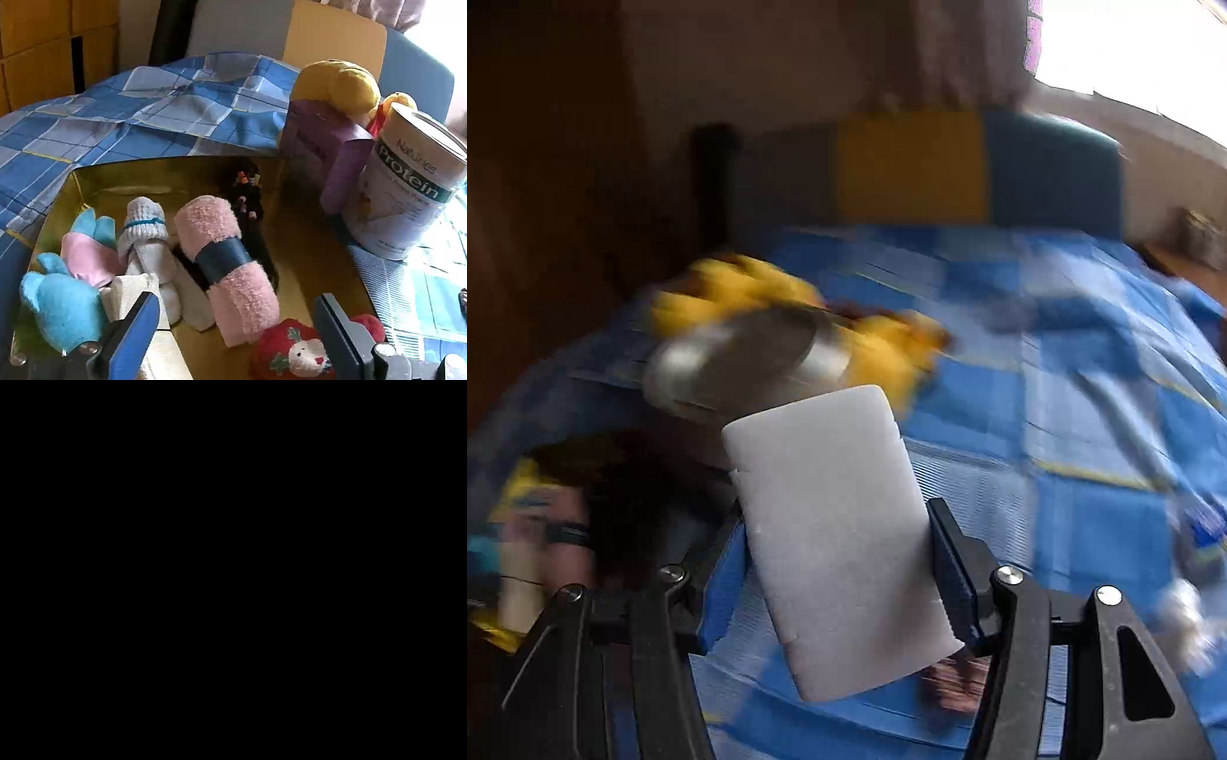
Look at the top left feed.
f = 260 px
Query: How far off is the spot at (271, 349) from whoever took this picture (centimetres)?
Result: 15.1 centimeters.
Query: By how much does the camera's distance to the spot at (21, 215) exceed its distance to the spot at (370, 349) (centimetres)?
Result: 19.9 centimeters.
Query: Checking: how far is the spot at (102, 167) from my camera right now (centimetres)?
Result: 28.6 centimeters.
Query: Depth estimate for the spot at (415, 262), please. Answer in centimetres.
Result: 28.6 centimeters.
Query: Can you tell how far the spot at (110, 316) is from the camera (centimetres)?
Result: 14.8 centimeters.
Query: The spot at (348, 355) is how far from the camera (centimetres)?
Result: 6.6 centimeters.
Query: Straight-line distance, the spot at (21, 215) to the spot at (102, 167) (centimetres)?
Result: 13.9 centimeters.
